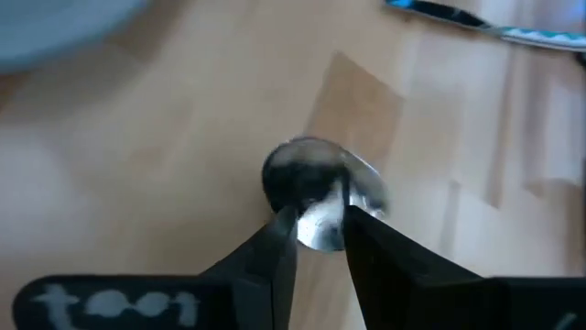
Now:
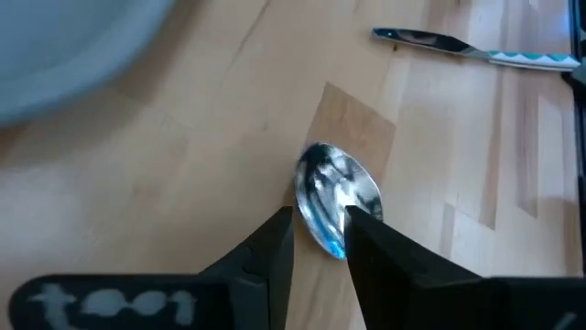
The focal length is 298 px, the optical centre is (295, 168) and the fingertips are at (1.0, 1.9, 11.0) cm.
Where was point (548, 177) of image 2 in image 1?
[555, 160]
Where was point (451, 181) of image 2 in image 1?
[458, 160]
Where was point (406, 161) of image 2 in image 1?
[414, 137]
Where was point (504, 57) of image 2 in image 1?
[518, 33]
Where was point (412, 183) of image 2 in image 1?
[418, 160]
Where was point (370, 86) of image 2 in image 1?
[380, 57]
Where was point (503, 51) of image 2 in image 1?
[516, 28]
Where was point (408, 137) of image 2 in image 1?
[417, 112]
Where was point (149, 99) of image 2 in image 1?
[151, 58]
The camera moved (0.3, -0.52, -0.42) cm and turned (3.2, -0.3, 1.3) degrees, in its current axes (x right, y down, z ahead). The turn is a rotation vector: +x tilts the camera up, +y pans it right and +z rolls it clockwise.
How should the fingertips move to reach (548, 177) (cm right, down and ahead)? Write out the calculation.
Same point in image 1: (555, 160)
Lens distortion: small, but the parallax is too slight for a reliable depth
Estimated depth ≈ 22.3 cm
Right of the camera ≈ 19.3 cm
Down from the camera ≈ 0.7 cm
Offset = (right, down, depth) - fingertips = (19.3, 0.7, 22.3) - (1.0, 1.9, 11.0) = (18.3, -1.2, 11.3) cm
Between the fingers? no
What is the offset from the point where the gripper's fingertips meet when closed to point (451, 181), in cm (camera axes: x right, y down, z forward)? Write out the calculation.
Same point in image 1: (458, 160)
Lens distortion: small, but the parallax is too slight for a reliable depth
Estimated depth ≈ 17.3 cm
Right of the camera ≈ 9.2 cm
Down from the camera ≈ 0.8 cm
Offset = (right, down, depth) - fingertips = (9.2, 0.8, 17.3) - (1.0, 1.9, 11.0) = (8.2, -1.1, 6.3) cm
Between the fingers? no
